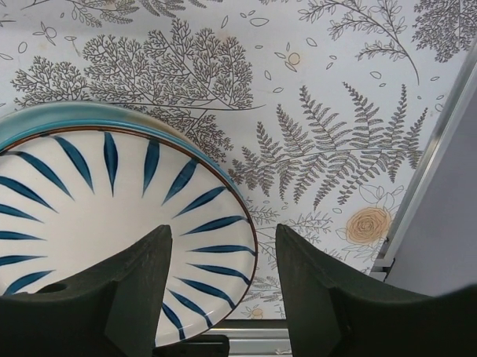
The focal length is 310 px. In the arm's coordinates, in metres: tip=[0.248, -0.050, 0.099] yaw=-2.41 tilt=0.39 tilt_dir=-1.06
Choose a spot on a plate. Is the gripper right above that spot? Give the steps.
Plate: pixel (71, 195)
Going straight down, the gripper lands at: (216, 180)
Error right in the image ≈ -0.096 m
Error up in the image ≈ -0.009 m
Image right, in the arm's axes = (cos(yaw), sin(yaw)) = (cos(-2.41), sin(-2.41)) = (-0.744, -0.668)
Image up, in the arm's axes = (-sin(yaw), cos(yaw)) = (0.668, -0.744)
Move = error right × image right + error up × image up = -0.096 × (-0.744, -0.668) + (-0.009) × (0.668, -0.744) = (0.065, 0.071) m
Target = tip + move = (0.248, -0.050) + (0.065, 0.071) = (0.313, 0.021) m
Distance to move = √(0.065² + 0.071²) = 0.096 m
Lined up (within 0.02 m)? 0.096 ≥ 0.02, so no
